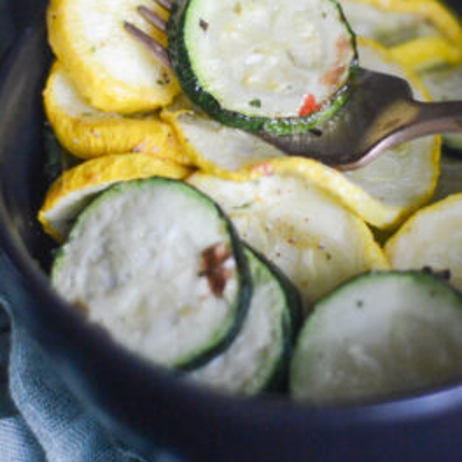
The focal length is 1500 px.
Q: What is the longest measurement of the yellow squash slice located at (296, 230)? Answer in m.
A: Around 0.049 meters
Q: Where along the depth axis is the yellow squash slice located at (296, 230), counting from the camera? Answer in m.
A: Around 0.352 meters
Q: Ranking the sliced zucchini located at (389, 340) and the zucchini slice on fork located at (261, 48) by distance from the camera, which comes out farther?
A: The zucchini slice on fork
